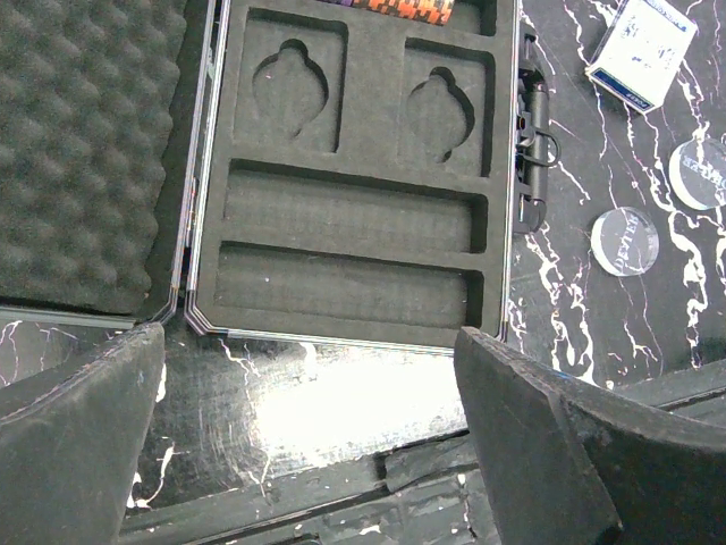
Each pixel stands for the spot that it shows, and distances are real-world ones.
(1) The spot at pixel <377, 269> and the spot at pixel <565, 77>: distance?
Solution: About 25.3 cm.
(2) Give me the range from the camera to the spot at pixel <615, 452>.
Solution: About 7.3 cm.
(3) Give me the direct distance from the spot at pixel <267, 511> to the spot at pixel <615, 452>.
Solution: About 32.5 cm.
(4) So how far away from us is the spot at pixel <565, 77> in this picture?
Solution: About 43.7 cm.
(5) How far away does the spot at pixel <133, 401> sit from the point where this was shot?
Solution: About 12.0 cm.
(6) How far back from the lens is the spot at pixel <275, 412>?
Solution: About 33.9 cm.
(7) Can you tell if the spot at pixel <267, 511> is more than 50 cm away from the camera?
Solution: No.
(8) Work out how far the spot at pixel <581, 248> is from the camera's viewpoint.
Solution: About 42.3 cm.
